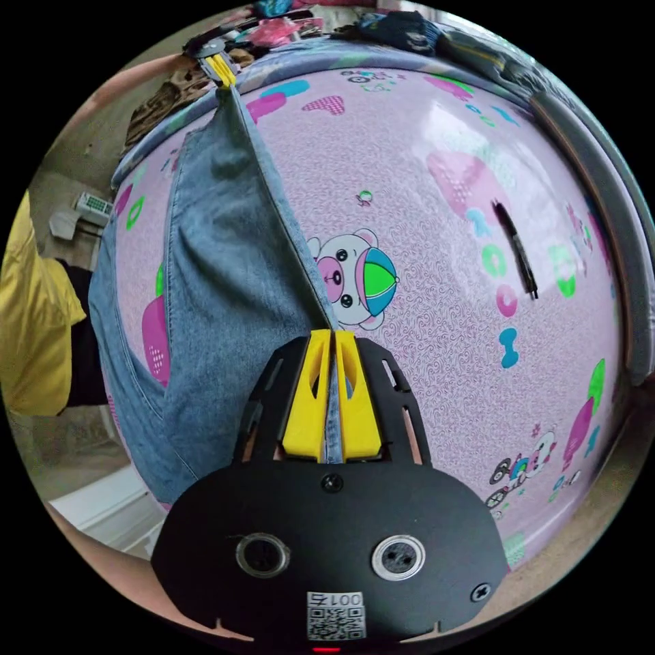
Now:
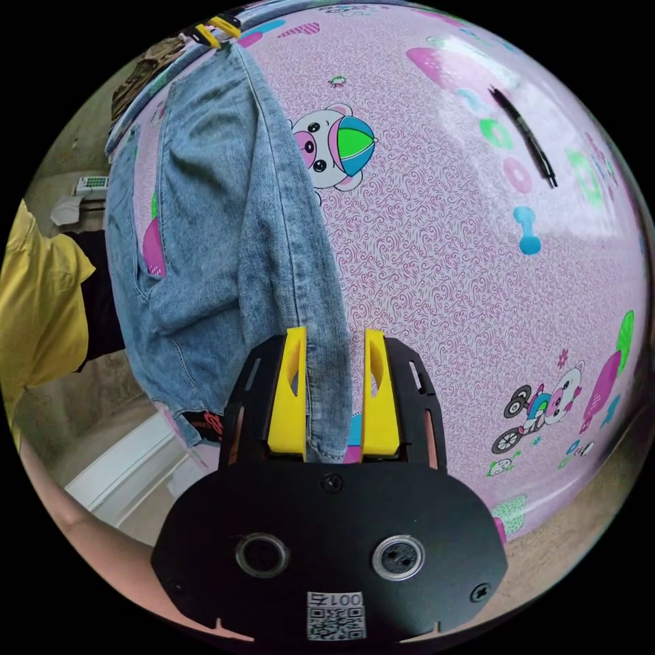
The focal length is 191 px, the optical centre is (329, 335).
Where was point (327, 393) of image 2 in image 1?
hidden
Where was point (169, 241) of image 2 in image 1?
[177, 333]
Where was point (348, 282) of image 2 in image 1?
hidden
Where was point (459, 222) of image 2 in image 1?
[457, 354]
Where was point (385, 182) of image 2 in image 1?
[401, 324]
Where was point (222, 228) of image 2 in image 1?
[238, 341]
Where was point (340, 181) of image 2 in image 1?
[365, 320]
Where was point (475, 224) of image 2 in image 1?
[469, 354]
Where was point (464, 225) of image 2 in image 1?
[461, 357]
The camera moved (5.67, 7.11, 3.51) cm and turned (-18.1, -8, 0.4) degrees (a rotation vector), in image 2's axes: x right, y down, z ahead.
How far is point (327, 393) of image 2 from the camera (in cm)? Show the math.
Same point in image 1: hidden, so can't triangulate
Depth ≈ 22.3 cm
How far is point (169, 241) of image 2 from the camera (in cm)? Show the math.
Same point in image 1: (177, 333)
Lens distortion: too large to triangulate
Depth ≈ 22.4 cm
